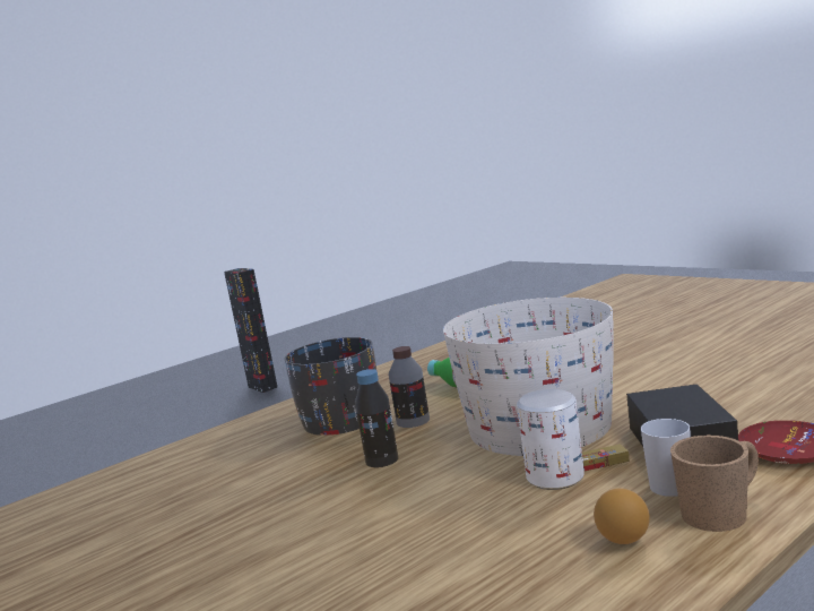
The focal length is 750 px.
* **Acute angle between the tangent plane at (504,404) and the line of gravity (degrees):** 6
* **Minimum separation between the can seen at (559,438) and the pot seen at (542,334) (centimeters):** 2.3
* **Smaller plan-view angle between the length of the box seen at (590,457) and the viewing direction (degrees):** 83
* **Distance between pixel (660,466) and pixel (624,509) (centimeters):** 12.4
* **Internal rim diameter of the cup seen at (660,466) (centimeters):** 5.3
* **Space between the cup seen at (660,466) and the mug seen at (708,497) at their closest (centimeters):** 1.4
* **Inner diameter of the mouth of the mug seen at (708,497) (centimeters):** 6.9
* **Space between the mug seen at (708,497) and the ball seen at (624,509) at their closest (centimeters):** 4.4
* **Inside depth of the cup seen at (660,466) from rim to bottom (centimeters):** 7.4
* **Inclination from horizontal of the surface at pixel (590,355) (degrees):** 85
